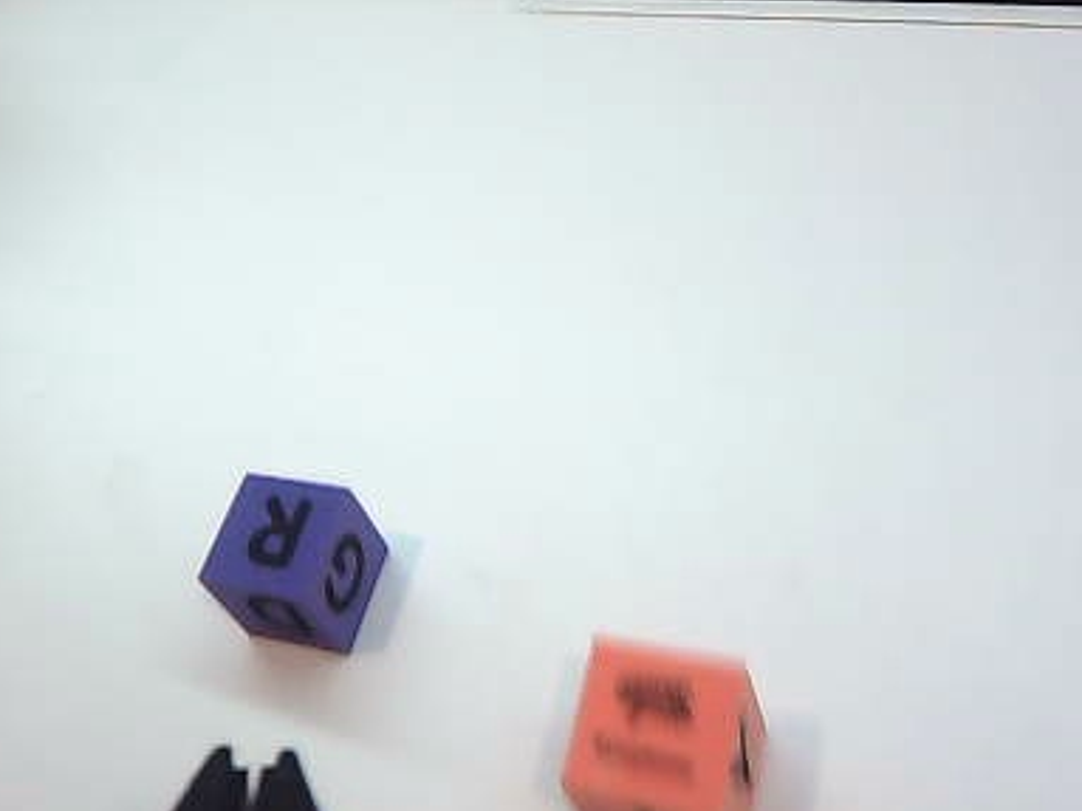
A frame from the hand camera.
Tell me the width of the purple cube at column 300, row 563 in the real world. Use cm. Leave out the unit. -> 6.5
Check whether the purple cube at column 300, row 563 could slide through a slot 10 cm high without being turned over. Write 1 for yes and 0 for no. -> 1
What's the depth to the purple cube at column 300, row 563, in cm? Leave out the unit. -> 49.5
